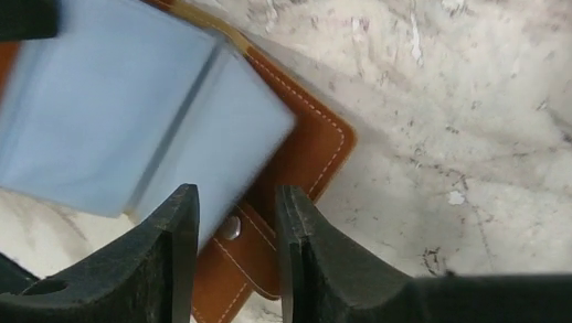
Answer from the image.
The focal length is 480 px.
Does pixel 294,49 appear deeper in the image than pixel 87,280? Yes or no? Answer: yes
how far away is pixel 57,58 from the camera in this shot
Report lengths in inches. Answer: 6.5 inches
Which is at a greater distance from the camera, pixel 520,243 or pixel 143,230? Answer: pixel 520,243
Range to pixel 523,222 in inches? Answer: 7.4 inches
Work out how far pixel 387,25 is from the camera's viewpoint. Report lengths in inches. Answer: 7.0 inches
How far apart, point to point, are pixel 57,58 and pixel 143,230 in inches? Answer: 3.7 inches
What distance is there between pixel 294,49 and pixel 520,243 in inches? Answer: 4.5 inches
